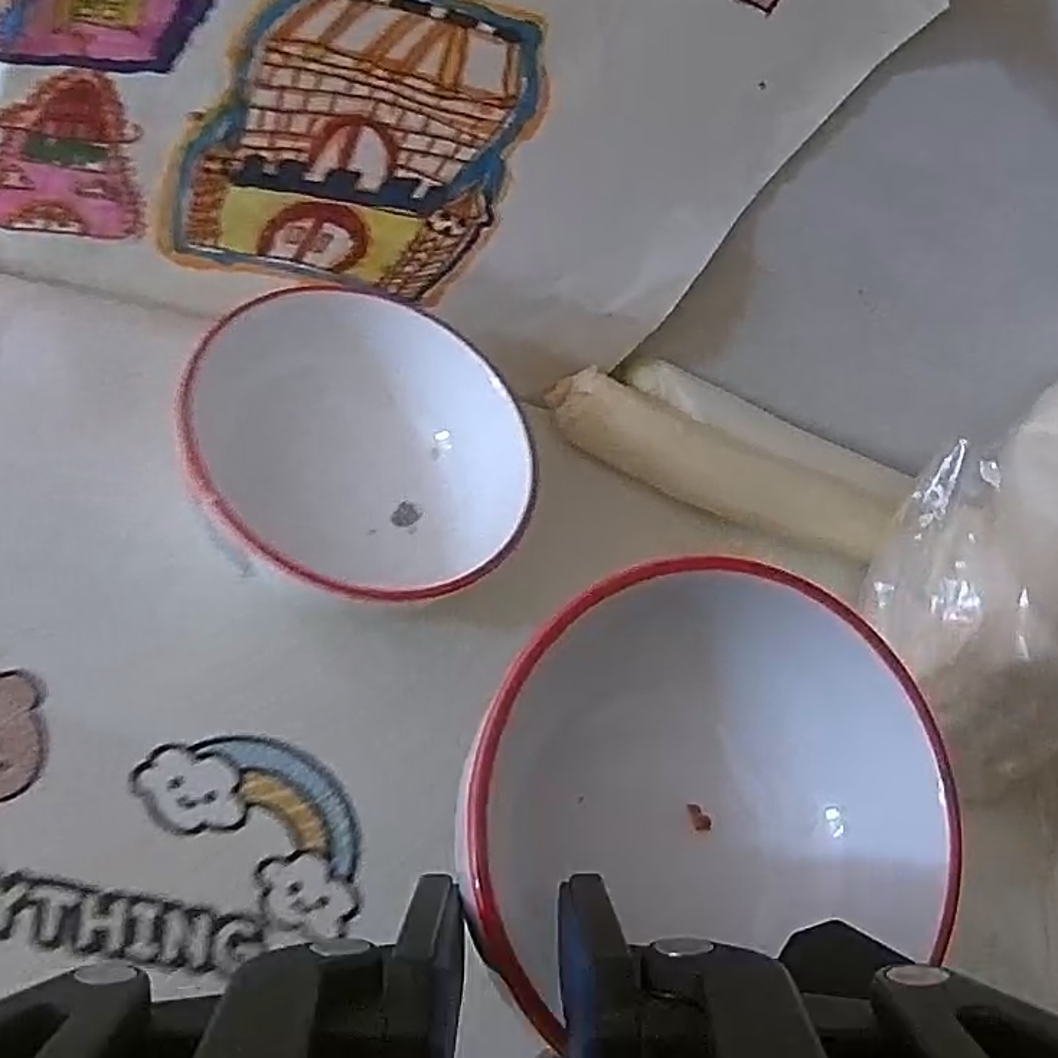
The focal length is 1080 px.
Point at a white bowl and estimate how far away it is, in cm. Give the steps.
Pixel: (352, 447)
Opposite edges: (179, 392), (533, 496)
Apparent size = √((533 − 179)² + (496 − 392)²) = 369 px
Physical size ≈ 9.0 cm
Distance from the camera = focal length × physical size / apparent size = 1080 × 9.0 / 369 = 26.3 cm
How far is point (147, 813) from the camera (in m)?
0.229
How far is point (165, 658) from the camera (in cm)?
24.6
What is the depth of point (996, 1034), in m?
0.084
